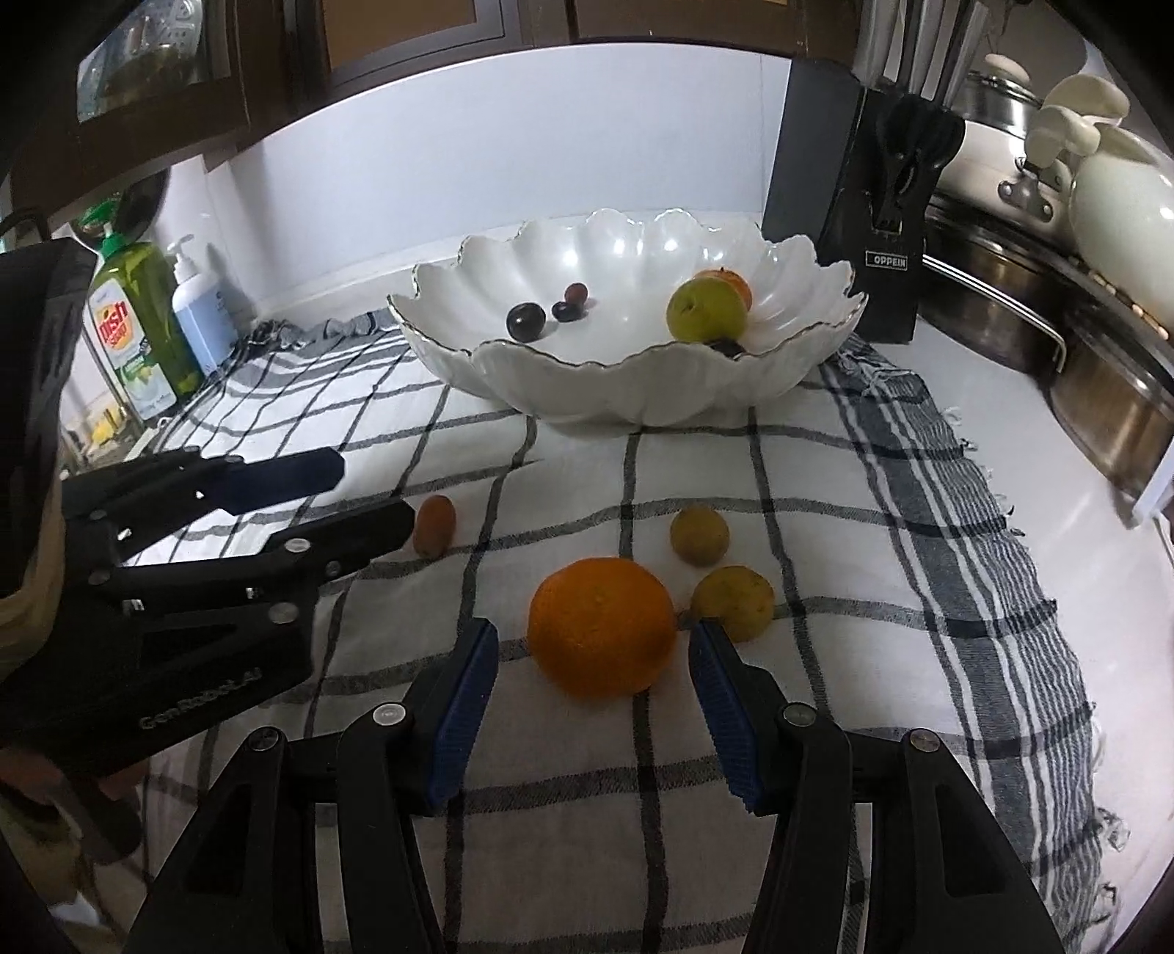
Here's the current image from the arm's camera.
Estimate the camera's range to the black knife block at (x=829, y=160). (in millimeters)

211 millimeters

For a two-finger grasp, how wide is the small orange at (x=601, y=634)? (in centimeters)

4.4 centimeters

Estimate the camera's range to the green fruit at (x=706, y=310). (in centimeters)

23.4 centimeters

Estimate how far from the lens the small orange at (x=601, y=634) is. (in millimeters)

122 millimeters

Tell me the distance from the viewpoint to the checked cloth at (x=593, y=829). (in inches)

4.2 inches

